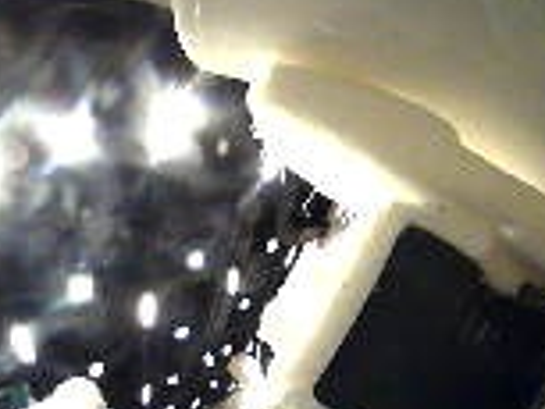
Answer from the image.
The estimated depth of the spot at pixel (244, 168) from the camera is four hundred seventy-eight centimetres.
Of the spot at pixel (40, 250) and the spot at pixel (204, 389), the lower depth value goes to the spot at pixel (40, 250).
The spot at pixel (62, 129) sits two hundred sixty centimetres from the camera.
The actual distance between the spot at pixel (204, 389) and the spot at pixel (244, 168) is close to six hundred sixty-two centimetres.
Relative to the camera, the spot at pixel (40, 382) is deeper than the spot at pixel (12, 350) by forty-eight centimetres.
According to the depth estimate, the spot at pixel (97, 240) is three hundred thirty-one centimetres from the camera.
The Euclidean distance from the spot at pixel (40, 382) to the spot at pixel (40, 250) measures two hundred sixty-one centimetres.
